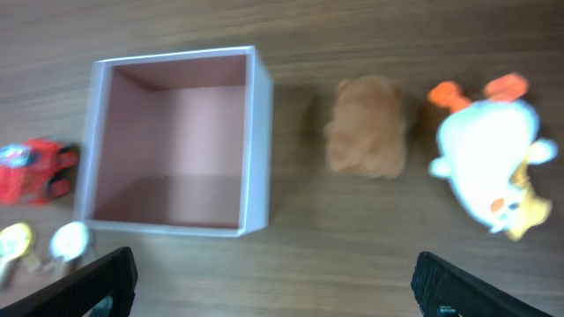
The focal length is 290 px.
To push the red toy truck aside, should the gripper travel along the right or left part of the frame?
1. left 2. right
1.
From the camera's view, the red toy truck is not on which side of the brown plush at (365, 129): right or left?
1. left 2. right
2.
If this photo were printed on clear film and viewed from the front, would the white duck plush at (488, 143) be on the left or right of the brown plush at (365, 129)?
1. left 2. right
2.
